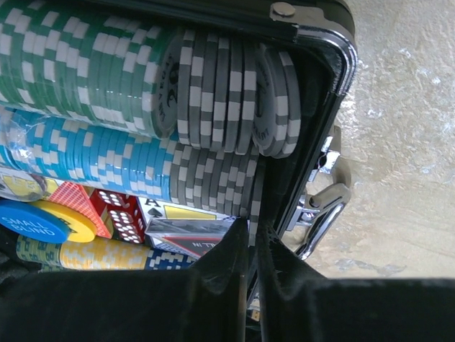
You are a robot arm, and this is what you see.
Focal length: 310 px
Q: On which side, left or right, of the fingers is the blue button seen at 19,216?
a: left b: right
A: a
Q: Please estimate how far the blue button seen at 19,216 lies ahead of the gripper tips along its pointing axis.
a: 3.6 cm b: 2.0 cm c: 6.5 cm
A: a
